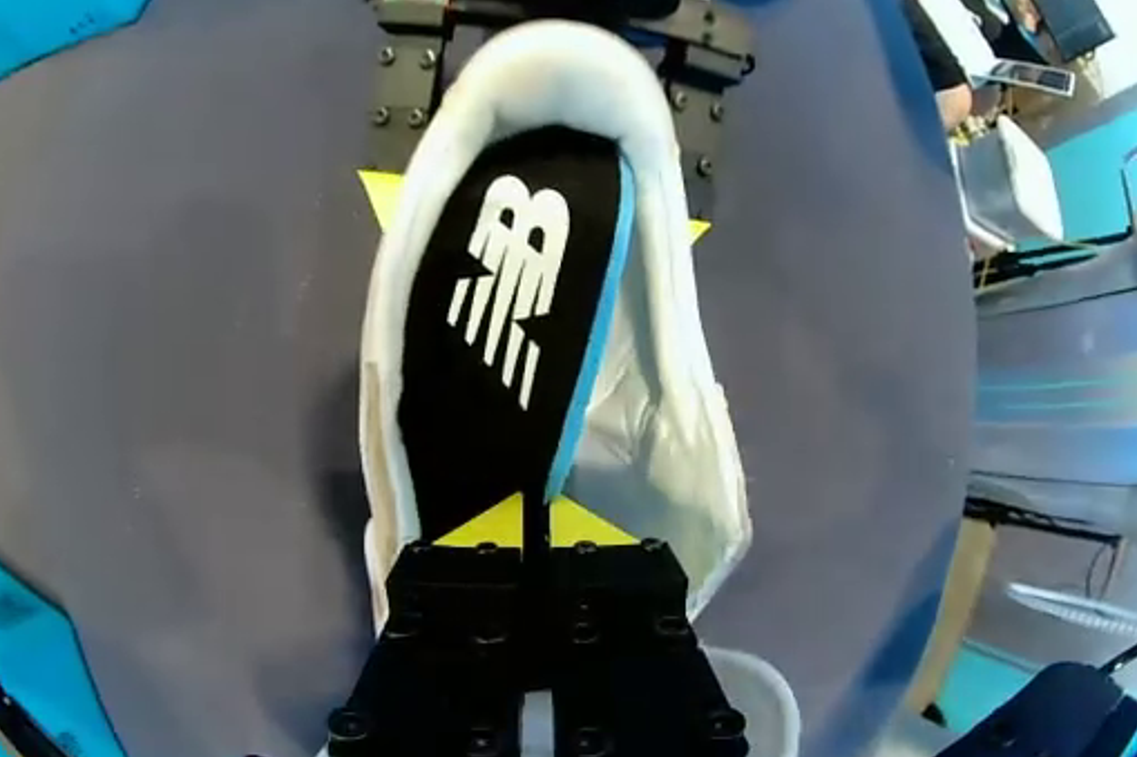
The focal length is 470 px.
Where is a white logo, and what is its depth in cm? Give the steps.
Location: (521, 235)
Edges: (486, 365), (528, 190)
Apparent size = √((528 − 486)² + (365 − 190)²) = 180 px
True size ≈ 4.0 cm
Depth = focal length × true size / apparent size = 470 × 4.0 / 180 = 10.4 cm
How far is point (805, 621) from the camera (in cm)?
20.5
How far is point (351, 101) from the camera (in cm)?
20.5
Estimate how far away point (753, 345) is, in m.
0.22
